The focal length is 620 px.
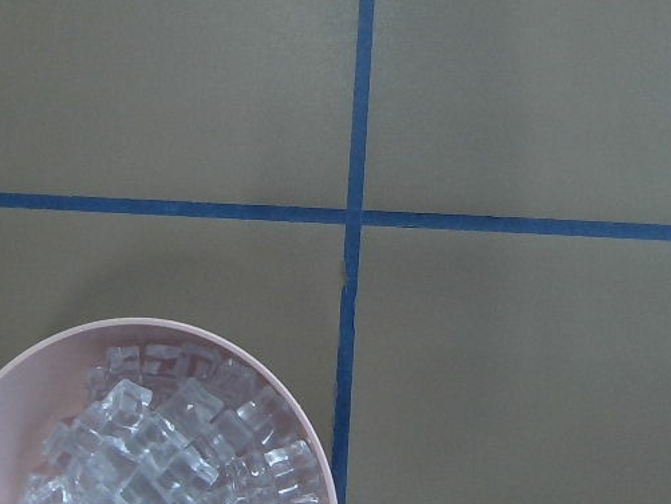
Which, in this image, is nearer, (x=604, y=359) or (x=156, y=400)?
(x=156, y=400)

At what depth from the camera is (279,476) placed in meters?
0.335

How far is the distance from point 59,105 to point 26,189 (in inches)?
2.46

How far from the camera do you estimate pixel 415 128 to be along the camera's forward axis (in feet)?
1.348

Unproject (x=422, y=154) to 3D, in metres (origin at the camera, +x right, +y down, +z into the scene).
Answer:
(0.057, -0.064, 0.409)

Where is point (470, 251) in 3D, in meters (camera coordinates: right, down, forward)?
(0.087, -0.001, 0.402)

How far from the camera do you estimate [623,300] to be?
396mm

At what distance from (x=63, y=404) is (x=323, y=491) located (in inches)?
6.32

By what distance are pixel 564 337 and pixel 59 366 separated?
0.986ft

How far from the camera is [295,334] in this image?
1.312 feet

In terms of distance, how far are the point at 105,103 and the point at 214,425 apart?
0.762 ft

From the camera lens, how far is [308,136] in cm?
41.3

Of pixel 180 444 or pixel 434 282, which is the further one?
pixel 434 282

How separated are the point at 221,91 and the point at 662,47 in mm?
294

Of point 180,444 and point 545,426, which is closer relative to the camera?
point 180,444

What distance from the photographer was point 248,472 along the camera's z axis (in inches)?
13.19

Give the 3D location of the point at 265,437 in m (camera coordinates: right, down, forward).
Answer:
(-0.038, 0.100, 0.336)

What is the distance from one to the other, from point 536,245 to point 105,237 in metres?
0.283

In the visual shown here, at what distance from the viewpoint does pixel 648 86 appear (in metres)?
0.408

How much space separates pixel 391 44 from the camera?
0.417m

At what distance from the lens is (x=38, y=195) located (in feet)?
1.360
